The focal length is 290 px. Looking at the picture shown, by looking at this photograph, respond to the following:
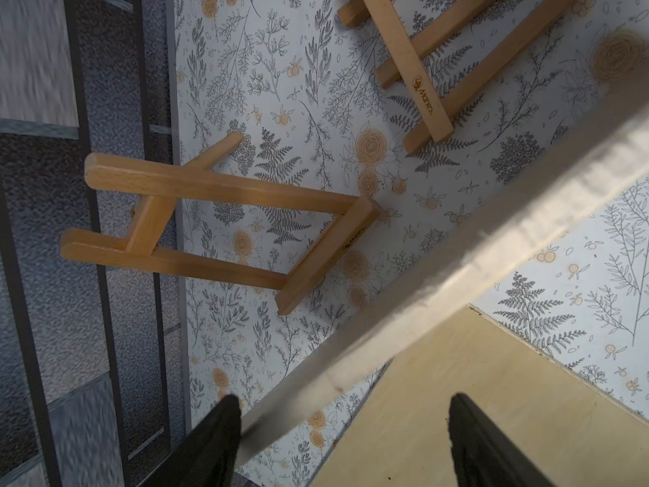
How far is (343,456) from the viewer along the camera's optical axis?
0.46 meters

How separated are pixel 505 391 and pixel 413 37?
398 mm

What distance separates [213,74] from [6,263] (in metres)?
0.34

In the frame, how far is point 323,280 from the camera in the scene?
419mm

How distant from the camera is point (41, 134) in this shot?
37.9 centimetres

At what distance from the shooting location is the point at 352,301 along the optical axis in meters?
0.40

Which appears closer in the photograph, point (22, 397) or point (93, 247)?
point (93, 247)

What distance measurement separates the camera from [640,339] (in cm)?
27.0

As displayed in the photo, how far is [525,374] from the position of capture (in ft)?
1.04

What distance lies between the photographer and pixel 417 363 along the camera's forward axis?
1.230 ft

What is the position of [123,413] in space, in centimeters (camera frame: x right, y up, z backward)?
(-35.8, -28.5, -53.7)

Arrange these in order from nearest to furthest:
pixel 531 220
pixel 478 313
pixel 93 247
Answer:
pixel 531 220, pixel 93 247, pixel 478 313

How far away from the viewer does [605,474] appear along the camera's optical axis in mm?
302

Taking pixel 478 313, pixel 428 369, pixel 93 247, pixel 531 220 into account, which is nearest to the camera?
pixel 531 220

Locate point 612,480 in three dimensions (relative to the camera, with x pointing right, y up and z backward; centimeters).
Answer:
(32.3, -24.9, -29.9)

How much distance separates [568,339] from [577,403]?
7.0 cm

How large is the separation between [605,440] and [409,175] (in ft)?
1.15

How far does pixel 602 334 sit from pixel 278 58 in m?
0.49

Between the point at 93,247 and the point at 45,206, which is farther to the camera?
the point at 45,206

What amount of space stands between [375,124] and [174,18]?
0.36m

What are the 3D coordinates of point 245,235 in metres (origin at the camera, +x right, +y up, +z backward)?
(-0.124, 0.012, -0.467)

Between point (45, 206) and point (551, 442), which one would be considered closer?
point (551, 442)

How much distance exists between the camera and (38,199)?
388 millimetres
